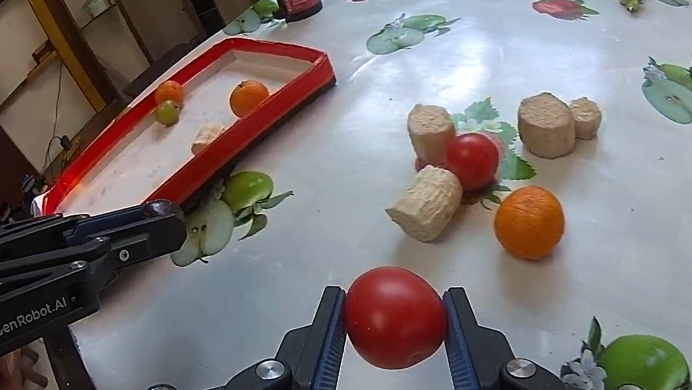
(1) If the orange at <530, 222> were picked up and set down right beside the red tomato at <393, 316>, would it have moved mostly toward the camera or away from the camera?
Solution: toward the camera
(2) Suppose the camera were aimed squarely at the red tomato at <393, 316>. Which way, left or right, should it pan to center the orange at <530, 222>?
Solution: right
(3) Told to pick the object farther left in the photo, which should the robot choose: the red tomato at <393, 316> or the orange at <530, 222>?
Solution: the red tomato
